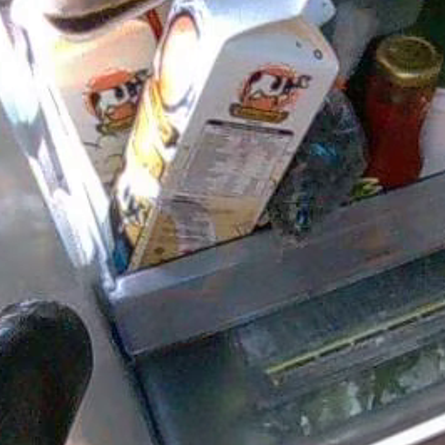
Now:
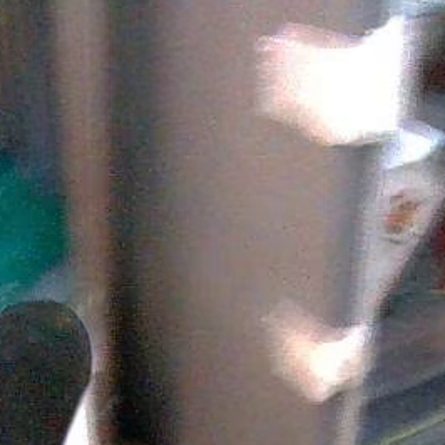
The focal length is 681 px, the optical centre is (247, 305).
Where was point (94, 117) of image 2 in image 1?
out of view
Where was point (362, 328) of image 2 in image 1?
hidden
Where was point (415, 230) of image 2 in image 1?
[312, 114]
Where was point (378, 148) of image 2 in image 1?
out of view
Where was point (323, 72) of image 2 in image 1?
out of view
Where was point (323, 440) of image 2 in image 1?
out of view
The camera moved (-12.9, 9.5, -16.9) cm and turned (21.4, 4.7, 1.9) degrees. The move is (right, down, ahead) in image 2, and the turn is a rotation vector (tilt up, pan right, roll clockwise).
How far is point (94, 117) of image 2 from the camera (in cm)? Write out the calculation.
Same point in image 1: out of view, so can't triangulate
Depth ≈ 39.9 cm
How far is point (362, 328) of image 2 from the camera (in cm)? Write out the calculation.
Same point in image 1: hidden, so can't triangulate
Depth ≈ 34.3 cm
